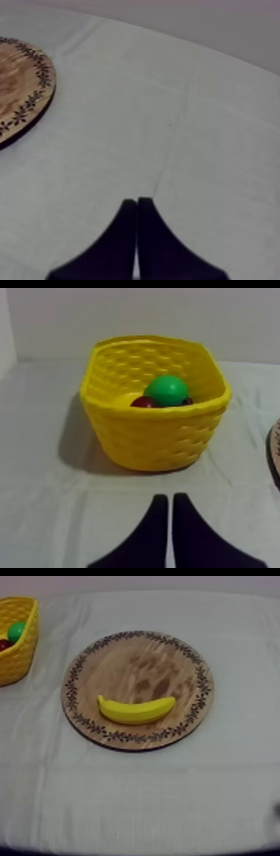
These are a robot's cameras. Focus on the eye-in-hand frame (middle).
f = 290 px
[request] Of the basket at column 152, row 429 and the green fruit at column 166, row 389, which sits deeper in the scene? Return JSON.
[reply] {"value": "green fruit"}
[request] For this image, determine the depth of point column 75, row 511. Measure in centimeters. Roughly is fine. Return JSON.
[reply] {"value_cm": 33}
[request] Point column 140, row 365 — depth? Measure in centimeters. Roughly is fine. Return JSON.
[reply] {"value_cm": 50}
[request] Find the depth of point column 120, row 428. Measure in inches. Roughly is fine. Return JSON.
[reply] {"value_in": 12}
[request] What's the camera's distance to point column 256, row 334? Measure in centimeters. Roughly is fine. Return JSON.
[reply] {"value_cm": 61}
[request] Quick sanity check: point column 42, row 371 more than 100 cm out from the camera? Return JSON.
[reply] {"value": false}
